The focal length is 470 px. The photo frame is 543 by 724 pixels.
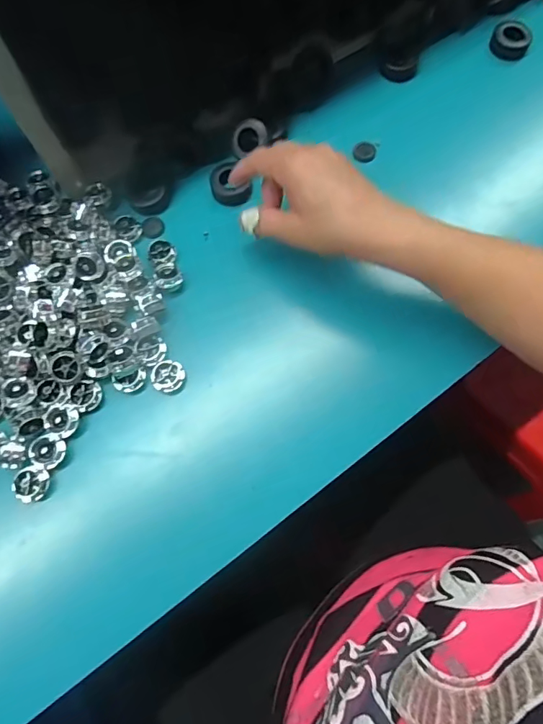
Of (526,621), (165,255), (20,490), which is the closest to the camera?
(526,621)

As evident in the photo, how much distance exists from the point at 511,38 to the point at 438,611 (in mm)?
567

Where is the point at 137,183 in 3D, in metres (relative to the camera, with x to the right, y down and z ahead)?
(-0.127, -0.168, 0.442)

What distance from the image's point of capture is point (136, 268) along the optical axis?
39.1 cm

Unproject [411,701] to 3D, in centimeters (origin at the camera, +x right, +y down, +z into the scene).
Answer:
(6.6, 15.9, 22.0)

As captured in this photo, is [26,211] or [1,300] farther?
[26,211]

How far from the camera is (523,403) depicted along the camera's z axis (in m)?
0.655

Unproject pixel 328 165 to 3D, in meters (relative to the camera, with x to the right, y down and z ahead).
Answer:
(0.040, -0.140, 0.335)

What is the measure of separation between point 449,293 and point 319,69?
298 millimetres

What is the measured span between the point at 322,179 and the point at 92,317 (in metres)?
0.202

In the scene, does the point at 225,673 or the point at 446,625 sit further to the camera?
the point at 225,673

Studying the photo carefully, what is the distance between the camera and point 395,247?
318 mm

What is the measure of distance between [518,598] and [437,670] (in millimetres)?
51

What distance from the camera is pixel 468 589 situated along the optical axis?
24.5 centimetres

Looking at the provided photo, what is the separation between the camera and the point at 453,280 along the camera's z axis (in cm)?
31.5

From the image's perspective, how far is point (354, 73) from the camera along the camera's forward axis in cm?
48.8

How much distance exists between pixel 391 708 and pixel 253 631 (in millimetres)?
349

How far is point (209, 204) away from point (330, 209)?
5.98 inches

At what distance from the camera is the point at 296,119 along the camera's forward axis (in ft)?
1.538

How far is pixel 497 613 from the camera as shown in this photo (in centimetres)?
22.2

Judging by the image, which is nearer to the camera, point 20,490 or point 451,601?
point 451,601

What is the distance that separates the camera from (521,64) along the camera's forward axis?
0.516 meters

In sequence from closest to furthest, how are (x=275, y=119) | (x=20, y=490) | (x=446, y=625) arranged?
(x=446, y=625) < (x=20, y=490) < (x=275, y=119)
